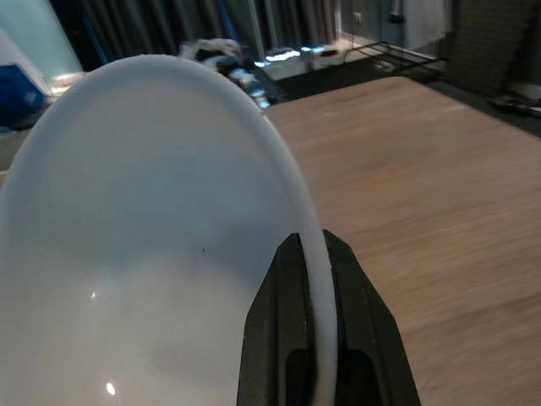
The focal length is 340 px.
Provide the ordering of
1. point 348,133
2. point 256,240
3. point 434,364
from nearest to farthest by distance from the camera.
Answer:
point 256,240, point 434,364, point 348,133

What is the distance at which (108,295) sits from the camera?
0.14m

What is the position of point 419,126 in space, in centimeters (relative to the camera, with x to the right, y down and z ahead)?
(17.5, -8.3, 39.8)

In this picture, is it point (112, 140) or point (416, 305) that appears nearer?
point (112, 140)

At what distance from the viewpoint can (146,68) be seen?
99 mm

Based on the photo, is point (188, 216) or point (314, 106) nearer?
point (188, 216)

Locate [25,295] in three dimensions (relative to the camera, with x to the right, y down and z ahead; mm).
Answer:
(-96, 38, 133)

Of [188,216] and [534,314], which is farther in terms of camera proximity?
[534,314]

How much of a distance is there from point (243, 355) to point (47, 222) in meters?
0.11

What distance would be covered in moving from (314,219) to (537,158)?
322mm

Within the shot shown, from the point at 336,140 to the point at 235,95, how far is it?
343 mm

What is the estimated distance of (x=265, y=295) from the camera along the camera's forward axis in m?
0.07

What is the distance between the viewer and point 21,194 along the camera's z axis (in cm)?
13.1

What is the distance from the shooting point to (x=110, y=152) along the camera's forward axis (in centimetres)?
13.1

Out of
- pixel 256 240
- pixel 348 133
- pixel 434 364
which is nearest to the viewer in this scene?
pixel 256 240

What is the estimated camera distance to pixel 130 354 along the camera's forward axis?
12.8cm

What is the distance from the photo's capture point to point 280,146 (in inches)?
3.00

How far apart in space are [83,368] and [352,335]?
113 mm

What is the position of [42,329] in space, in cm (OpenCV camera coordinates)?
(-8.8, 5.1, 13.1)

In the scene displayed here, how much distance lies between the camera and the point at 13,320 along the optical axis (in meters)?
0.13

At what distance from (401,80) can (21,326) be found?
1.824 ft

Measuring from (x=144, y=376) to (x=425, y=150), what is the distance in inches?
12.93

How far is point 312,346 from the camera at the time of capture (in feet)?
0.23
